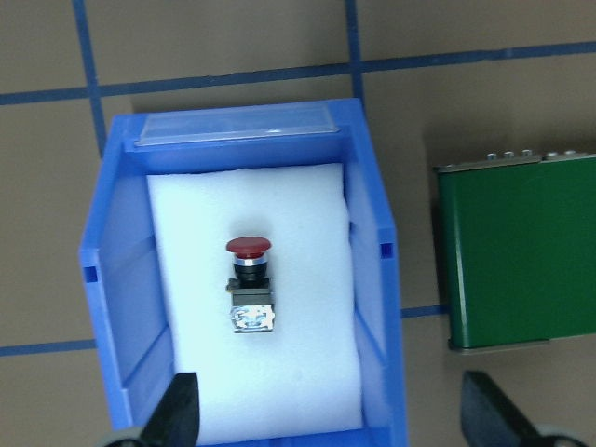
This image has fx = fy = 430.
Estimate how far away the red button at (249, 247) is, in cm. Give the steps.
Physical size ≈ 3.5 cm
Opposite edges: (226, 247), (269, 247)
Apparent size = 269 − 226 = 43 px
Distance from the camera = focal length × physical size ÷ apparent size = 430 × 3.5 ÷ 43 = 35.0 cm
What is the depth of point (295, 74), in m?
0.394
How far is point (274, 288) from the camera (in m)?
0.388
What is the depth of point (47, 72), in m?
0.385
